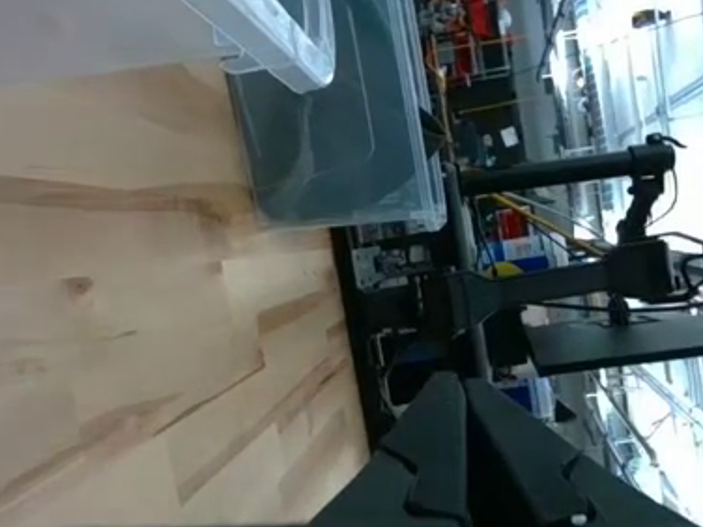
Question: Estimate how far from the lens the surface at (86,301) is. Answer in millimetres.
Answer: 281mm

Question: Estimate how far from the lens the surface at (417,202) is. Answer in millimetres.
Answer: 483mm

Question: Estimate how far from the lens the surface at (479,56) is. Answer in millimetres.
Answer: 4857mm

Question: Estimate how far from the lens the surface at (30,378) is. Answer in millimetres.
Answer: 243mm

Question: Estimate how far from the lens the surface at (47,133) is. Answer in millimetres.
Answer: 278mm

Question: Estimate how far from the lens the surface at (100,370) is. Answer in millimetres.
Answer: 280mm

